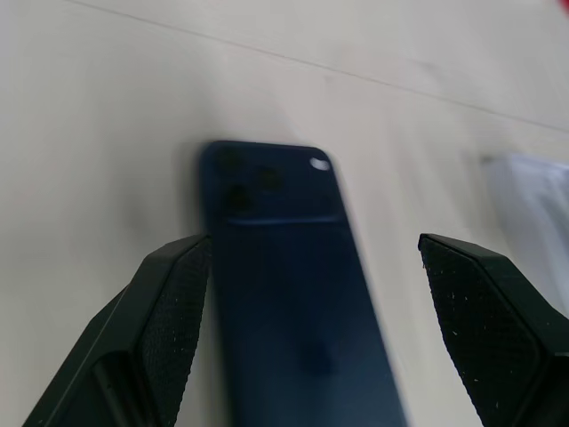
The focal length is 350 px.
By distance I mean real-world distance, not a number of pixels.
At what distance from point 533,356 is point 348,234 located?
12.6 centimetres

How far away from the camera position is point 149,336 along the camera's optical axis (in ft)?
0.202

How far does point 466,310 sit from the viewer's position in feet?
0.251

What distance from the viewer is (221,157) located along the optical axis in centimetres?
16.7

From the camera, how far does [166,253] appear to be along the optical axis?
80 mm

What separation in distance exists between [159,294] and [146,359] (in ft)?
0.038

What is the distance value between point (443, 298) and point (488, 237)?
0.205m

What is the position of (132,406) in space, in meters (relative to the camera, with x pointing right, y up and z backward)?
(-0.027, -0.034, -0.061)

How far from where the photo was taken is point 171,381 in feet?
0.229

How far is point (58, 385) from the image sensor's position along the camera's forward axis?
2.14 inches

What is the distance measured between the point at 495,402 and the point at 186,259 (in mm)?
70

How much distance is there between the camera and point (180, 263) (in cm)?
7.8

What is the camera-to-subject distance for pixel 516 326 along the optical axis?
0.062m

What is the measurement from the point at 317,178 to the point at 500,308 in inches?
5.25

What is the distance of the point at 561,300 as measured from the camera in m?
0.266

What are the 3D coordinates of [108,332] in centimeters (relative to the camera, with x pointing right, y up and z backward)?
(-3.1, -2.0, -6.0)

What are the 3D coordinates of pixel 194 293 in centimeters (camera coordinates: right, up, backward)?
(-2.2, -1.9, -8.7)
